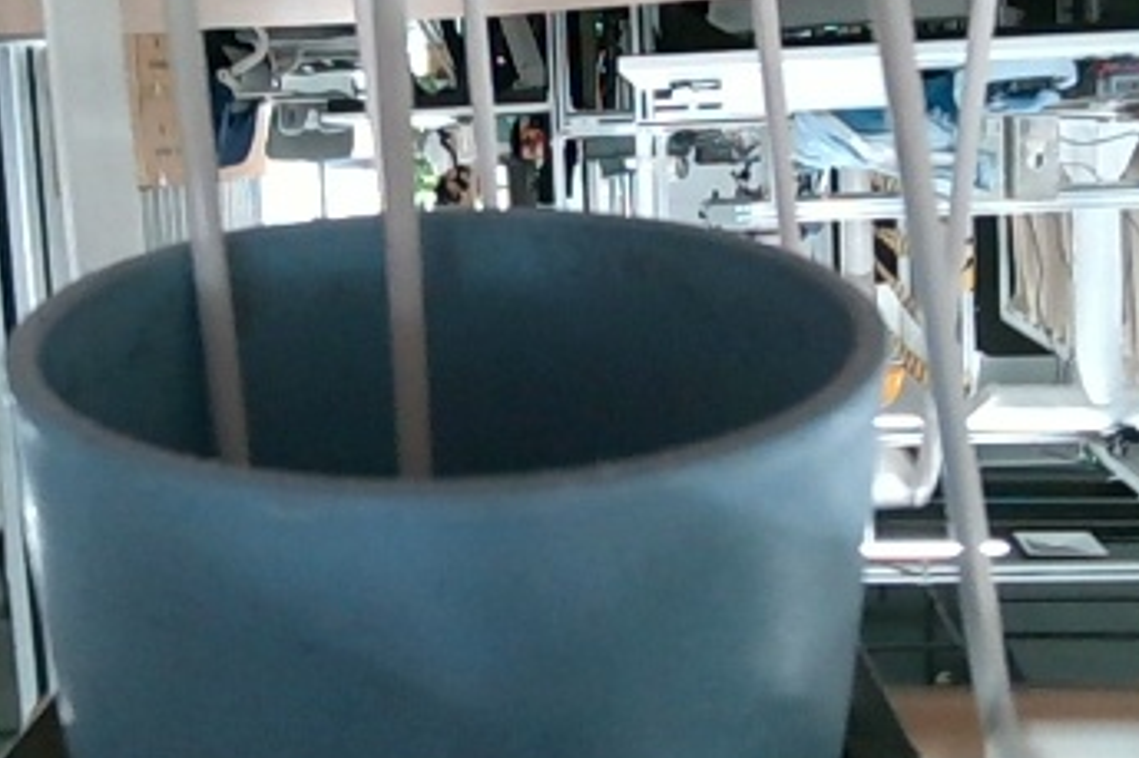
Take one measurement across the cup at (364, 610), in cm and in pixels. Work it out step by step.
Physical size ≈ 6.4 cm
Endpoints: (44, 610), (859, 610)
Apparent size = 859 - 44 = 815 px
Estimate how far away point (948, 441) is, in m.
0.16
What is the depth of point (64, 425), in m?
0.09
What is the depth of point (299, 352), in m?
0.14
